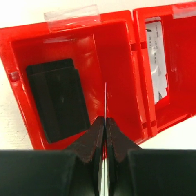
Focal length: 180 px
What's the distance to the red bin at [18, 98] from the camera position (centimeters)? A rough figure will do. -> 14 centimeters
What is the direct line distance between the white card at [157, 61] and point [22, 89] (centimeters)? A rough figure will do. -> 21 centimeters
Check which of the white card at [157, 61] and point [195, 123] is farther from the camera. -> Point [195, 123]
